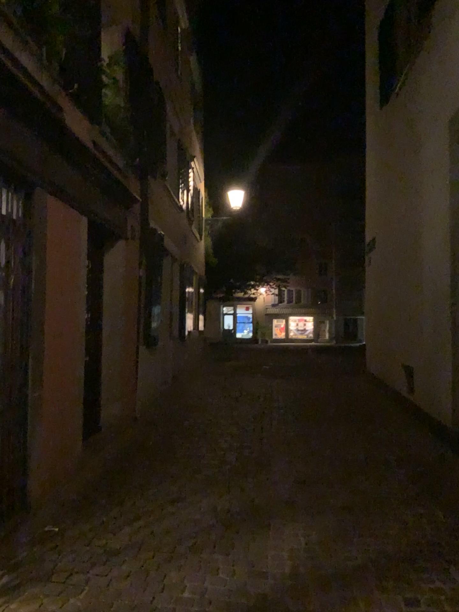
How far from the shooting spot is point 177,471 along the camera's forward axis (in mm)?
4152

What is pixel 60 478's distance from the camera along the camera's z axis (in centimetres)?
370

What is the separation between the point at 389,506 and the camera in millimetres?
3445

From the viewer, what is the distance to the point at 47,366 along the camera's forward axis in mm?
3564

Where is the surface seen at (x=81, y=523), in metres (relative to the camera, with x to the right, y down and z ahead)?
(-0.91, 1.38, 3.14)

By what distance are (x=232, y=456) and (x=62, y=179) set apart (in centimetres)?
273

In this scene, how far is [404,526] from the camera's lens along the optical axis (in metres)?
3.15

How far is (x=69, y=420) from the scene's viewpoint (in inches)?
153

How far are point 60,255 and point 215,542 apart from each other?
7.18 ft

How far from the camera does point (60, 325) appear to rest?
12.1 ft

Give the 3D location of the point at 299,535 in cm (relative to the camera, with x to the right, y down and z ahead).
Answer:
(42, 141, 305)

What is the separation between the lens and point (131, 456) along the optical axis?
4480 millimetres

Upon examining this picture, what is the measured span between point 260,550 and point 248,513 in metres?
0.47

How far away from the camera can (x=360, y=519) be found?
3.26 metres

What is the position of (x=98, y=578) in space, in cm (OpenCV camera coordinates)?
(-65, 140, 256)
